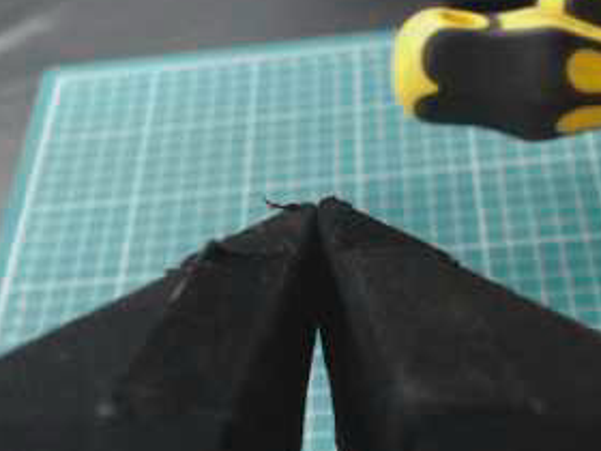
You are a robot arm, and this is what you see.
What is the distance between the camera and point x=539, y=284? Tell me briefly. In camera coordinates, point x=539, y=284 has a depth of 52.4 centimetres.
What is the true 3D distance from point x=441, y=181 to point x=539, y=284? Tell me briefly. The straight-line distance between point x=441, y=181 and point x=539, y=284 is 7.1 centimetres.
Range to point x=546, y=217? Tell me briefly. The distance from the camera to point x=546, y=217 is 54.9 centimetres.
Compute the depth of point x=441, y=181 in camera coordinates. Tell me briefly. The distance between the lens and point x=441, y=181 is 57.3 centimetres.
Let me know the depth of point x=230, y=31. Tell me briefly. Point x=230, y=31 lies at roughly 67.3 centimetres from the camera.
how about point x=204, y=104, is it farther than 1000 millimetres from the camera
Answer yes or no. No
